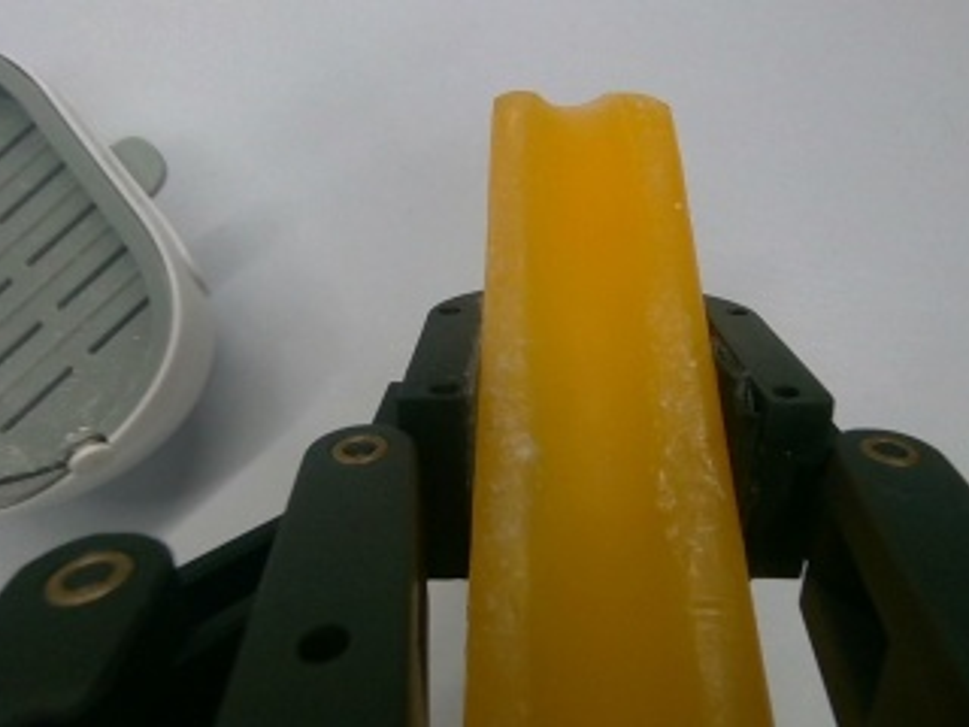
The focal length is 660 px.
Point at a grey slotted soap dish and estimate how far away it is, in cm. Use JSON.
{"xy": [56, 322], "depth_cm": 17.4}
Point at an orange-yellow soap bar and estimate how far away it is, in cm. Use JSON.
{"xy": [613, 640], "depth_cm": 6.7}
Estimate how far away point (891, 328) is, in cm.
22.9
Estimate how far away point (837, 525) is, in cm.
7.5
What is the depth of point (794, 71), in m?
0.254
